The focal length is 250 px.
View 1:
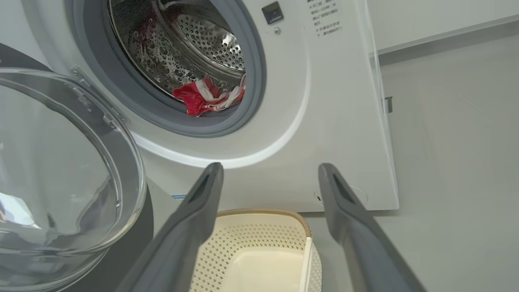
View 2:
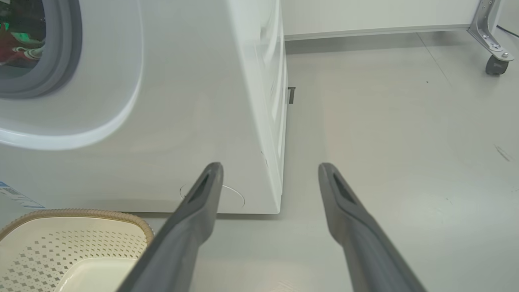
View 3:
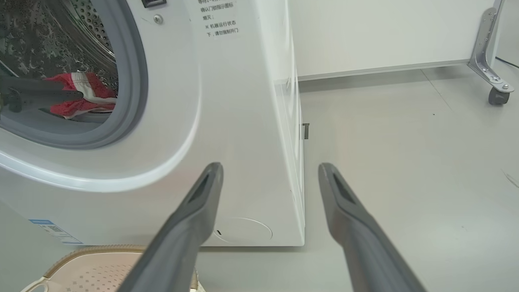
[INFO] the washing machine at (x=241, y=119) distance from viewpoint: 0.262 m.
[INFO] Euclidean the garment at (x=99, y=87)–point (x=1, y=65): 0.141 m.
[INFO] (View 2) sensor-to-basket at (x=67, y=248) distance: 0.400 m.
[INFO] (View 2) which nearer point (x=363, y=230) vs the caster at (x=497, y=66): Point (x=363, y=230).
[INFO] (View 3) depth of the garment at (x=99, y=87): 0.392 m.
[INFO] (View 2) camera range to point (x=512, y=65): 0.648 m.
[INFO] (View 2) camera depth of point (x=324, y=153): 0.529 m.
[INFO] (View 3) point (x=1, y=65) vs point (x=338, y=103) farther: Point (x=338, y=103).
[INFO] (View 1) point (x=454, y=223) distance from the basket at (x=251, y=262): 0.419 m.
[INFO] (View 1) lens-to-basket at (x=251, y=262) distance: 0.563 m.
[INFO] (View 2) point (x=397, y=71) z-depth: 0.696 m.
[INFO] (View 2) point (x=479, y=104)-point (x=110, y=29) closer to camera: Point (x=110, y=29).
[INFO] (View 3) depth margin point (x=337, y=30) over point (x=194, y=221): 0.663 m.
